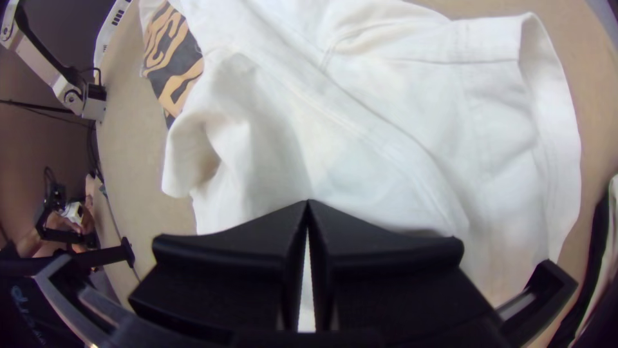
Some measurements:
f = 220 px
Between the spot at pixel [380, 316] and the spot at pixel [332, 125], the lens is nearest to the spot at pixel [380, 316].
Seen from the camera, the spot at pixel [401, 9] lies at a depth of 11 centimetres.
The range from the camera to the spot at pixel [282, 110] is 11 centimetres.
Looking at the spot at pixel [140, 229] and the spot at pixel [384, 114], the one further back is the spot at pixel [140, 229].
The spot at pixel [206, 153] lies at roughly 12 centimetres from the camera.
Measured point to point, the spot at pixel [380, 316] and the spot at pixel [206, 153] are 12 centimetres apart.
